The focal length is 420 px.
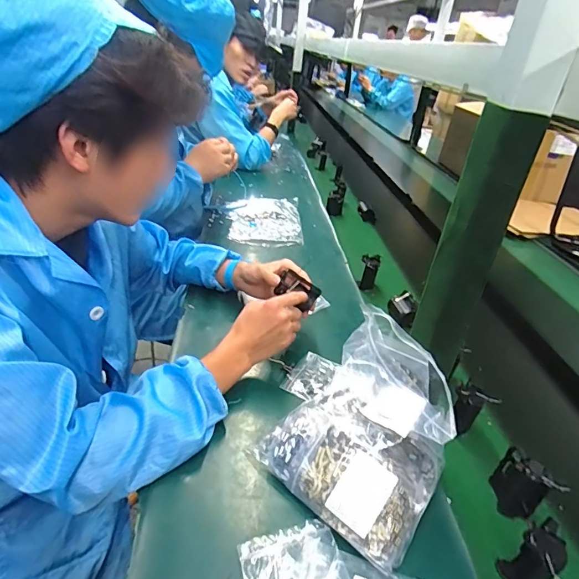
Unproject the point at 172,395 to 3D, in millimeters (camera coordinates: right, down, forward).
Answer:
(-143, 130, 517)

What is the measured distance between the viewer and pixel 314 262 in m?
0.982

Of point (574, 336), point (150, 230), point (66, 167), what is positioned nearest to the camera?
point (66, 167)

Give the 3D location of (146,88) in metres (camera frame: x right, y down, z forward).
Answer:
(-0.151, -0.213, 0.447)

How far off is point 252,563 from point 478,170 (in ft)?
1.423

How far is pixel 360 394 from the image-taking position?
22.45 inches

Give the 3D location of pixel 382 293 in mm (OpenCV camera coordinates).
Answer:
(207, 8, 937)

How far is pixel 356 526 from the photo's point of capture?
1.417 ft

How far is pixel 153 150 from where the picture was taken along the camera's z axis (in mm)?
510

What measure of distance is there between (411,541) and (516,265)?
0.985 meters

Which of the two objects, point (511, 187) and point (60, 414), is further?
point (60, 414)

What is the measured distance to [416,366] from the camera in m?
0.489

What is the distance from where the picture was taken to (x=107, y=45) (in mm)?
424

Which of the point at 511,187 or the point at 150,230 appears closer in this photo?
the point at 511,187

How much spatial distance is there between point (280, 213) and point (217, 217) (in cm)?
18.4

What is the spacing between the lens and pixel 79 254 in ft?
2.072

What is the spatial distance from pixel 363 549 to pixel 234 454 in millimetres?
182

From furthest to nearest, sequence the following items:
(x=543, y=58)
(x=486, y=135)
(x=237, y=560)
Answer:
(x=237, y=560) → (x=486, y=135) → (x=543, y=58)

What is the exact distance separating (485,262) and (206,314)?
489 millimetres

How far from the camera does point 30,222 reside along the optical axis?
489 millimetres

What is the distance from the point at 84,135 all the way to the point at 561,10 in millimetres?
446

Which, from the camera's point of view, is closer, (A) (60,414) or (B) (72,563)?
(A) (60,414)

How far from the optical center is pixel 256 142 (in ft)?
5.134
